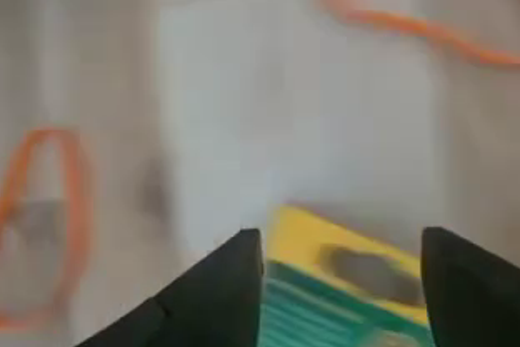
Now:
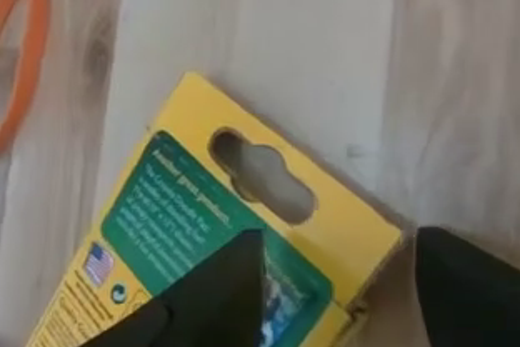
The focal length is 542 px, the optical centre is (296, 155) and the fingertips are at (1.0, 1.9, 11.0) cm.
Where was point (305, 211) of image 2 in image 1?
[418, 294]
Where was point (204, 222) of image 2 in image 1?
[339, 326]
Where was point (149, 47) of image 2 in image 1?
[211, 183]
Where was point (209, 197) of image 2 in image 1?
[334, 304]
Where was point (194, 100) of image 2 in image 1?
[293, 229]
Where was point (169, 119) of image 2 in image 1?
[276, 249]
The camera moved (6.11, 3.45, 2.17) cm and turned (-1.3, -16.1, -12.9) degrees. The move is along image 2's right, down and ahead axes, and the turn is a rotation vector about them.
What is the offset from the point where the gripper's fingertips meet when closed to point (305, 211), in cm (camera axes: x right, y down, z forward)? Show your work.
Match in image 1: (418, 294)
Lens distortion: small
With the camera's turn undone = (418, 294) rotated by (1.3, 16.1, 12.9) degrees = (553, 339)
Disparity in x = 553 − 305 = 248 px
Pixels from centre = 553 − 296 = 257 px
Depth = (focal length × move right − pixels from centre × move ahead) / disparity = (542 × 6.11 − 257 × 2.17) / 248 = (3311.62 − 557.69) / 248 = 2753.93 / 248 = 11.1 cm
Right of the camera = (x − centre x) × depth / focal length = (305 − 296) × 11.1 / 542 = 0.2 cm
Down from the camera = (y − centre y) × depth / focal length = (211 − 155) × 11.1 / 542 = 1.1 cm
Offset = (right, down, depth) − fingertips = (0.2, 1.1, 11.1) − (1.0, 1.9, 11.0) = (-0.8, -0.8, 0.1) cm
Between the fingers? yes
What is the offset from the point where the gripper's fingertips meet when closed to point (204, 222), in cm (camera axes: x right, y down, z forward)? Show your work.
Match in image 1: (339, 326)
Lens distortion: small
With the camera's turn undone = (339, 326) rotated by (1.3, 16.1, 12.9) degrees = (457, 345)
Disparity in x = 457 − 204 = 253 px
Pixels from centre = 457 − 296 = 161 px
Depth = (focal length × move right − pixels from centre × move ahead) / disparity = (542 × 6.11 − 161 × 2.17) / 253 = (3311.62 − 349.37) / 253 = 2962.25 / 253 = 11.7 cm
Right of the camera = (x − centre x) × depth / focal length = (204 − 296) × 11.7 / 542 = -2.0 cm
Down from the camera = (y − centre y) × depth / focal length = (222 − 155) × 11.7 / 542 = 1.4 cm
Offset = (right, down, depth) − fingertips = (-2.0, 1.4, 11.7) − (1.0, 1.9, 11.0) = (-3.0, -0.5, 0.7) cm
Between the fingers? maybe
